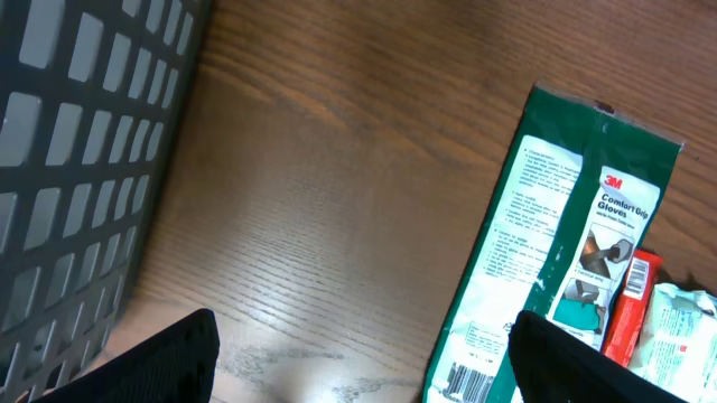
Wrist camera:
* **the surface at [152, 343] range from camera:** 74 millimeters.
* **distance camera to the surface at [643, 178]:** 298 millimeters.
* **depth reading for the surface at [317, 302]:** 304 millimeters.
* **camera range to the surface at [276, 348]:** 307 millimeters.
